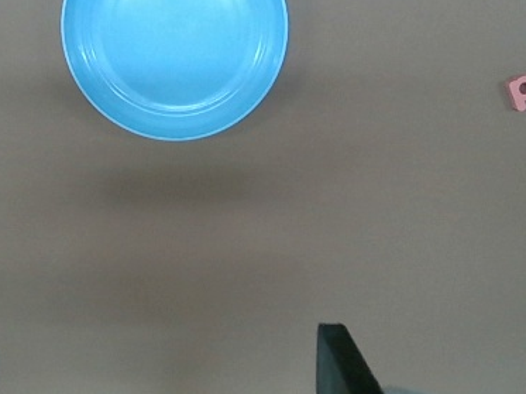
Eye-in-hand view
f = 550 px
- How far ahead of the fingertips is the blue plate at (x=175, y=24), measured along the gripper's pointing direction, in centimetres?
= 34.3
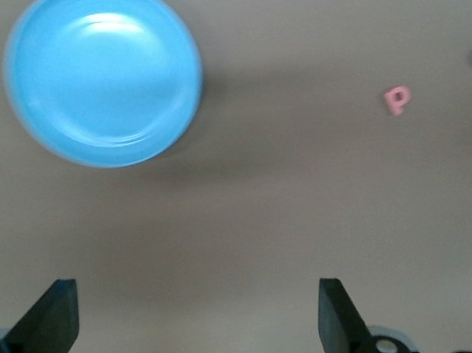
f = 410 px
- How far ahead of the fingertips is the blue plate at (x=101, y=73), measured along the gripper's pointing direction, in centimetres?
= 29.3
